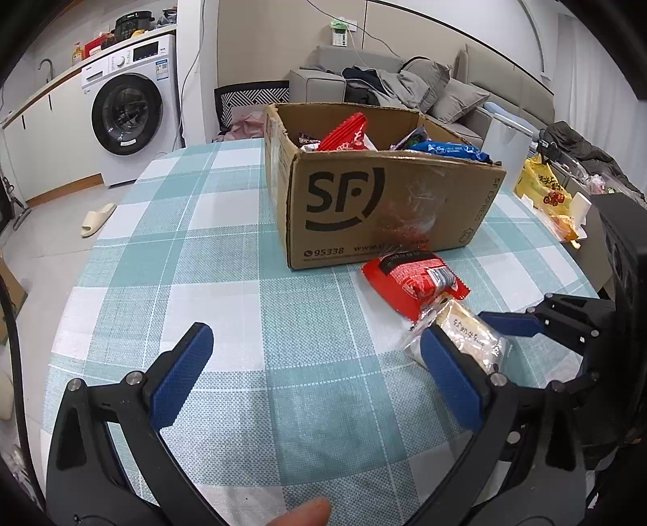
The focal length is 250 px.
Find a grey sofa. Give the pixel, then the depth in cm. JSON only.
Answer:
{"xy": [315, 88], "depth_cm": 114.7}

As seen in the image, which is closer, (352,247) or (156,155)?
(352,247)

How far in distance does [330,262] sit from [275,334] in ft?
0.294

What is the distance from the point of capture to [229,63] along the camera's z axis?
167.3cm

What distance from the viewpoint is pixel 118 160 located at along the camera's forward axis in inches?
49.21

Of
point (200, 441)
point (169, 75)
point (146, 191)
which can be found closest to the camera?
point (200, 441)

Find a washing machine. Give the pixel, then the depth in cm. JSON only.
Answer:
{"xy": [127, 115], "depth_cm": 112.2}

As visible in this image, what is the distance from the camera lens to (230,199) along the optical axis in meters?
0.333

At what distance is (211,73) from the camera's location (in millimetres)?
1452

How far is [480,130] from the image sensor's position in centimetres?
155.8

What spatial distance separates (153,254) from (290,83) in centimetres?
203.5

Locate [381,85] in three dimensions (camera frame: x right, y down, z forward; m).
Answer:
(0.478, -1.239, 1.484)

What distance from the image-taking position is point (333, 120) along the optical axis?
1.014 ft

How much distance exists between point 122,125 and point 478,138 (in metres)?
2.643

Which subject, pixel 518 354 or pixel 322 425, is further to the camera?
pixel 518 354

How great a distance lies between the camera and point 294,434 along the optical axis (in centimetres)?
13.7

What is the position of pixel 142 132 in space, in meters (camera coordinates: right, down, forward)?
(-1.107, -0.776, 1.150)

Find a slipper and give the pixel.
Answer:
(97, 219)

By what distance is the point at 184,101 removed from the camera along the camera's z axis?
122.5cm

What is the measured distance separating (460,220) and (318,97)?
127.3 cm
